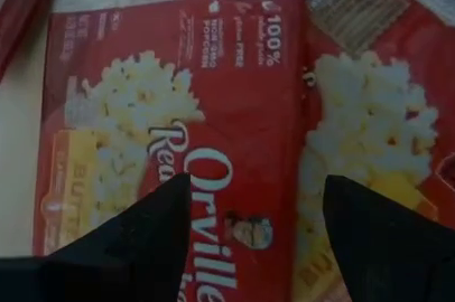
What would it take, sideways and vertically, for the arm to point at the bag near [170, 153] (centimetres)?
left: 3.0 and up: 0.4
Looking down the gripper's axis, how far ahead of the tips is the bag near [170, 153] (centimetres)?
1.9
